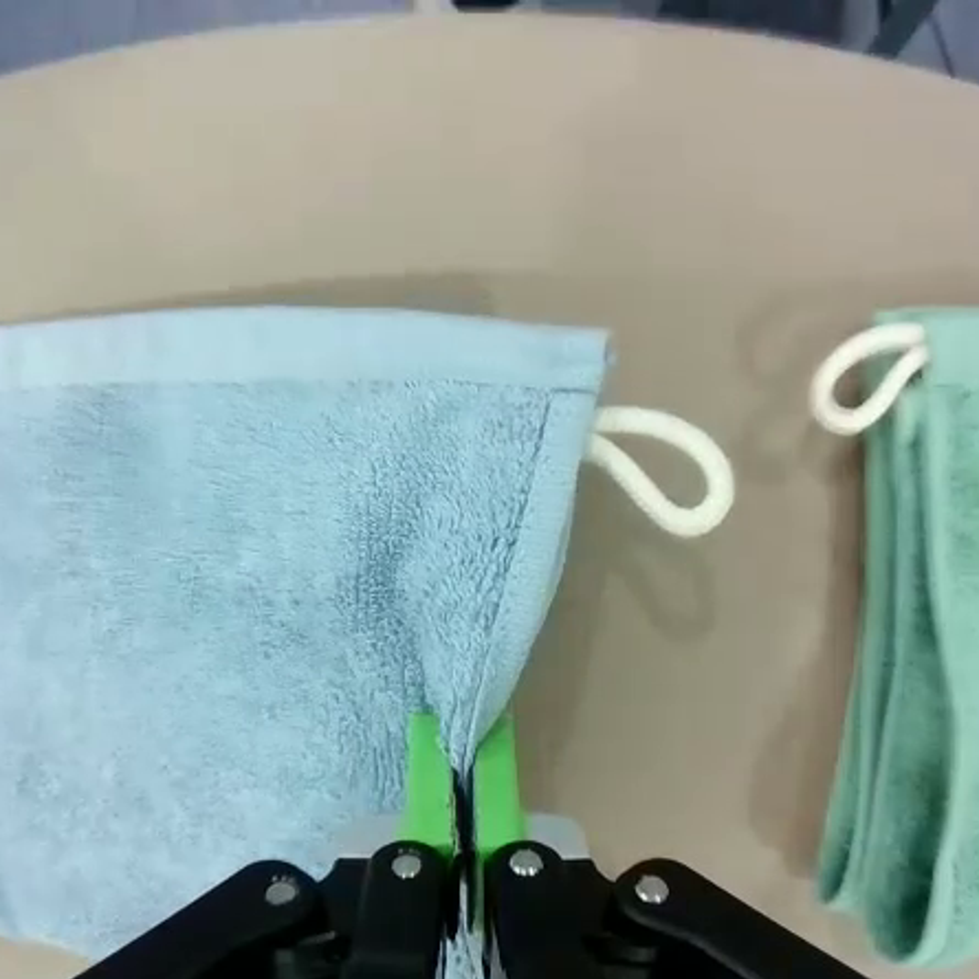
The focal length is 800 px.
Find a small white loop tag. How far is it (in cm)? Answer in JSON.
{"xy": [687, 522], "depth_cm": 18.8}
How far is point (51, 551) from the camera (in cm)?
17.6
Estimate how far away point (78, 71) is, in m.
0.18
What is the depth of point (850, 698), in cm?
19.7
